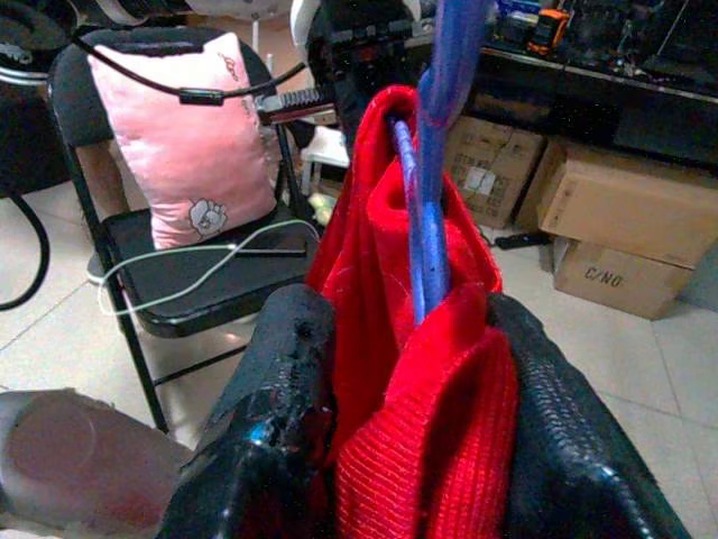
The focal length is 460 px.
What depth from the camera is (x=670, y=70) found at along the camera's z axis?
1022 mm

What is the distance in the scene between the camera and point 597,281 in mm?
1336

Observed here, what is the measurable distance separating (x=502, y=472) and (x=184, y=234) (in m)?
0.894

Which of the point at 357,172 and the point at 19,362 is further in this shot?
the point at 19,362

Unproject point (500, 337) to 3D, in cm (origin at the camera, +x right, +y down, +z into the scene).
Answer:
(2.0, 1.0, 6.4)

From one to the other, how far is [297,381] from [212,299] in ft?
2.550

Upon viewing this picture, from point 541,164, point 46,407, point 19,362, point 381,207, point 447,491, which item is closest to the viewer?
point 447,491

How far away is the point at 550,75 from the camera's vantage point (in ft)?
3.598

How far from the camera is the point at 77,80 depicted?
0.792m

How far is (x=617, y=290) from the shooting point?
1323mm

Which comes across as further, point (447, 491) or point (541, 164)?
point (541, 164)

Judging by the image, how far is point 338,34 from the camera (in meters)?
0.203

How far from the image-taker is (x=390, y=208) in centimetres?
10.1

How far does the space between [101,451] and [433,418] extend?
32.9 cm

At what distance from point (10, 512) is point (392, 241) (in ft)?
1.045

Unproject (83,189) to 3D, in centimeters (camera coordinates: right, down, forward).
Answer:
(-50.6, -13.4, 81.5)

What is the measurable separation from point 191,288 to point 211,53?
44.6 cm

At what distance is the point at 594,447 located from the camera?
0.054m

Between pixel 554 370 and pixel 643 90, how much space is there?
4.055 feet

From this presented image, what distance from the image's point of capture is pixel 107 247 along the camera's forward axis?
85.3 cm

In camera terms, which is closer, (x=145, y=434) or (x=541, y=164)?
(x=145, y=434)

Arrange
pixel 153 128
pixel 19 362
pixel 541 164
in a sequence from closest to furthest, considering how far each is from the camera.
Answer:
pixel 153 128 → pixel 19 362 → pixel 541 164

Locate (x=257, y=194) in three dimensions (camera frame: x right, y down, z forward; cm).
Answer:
(-21.2, -14.0, 92.0)
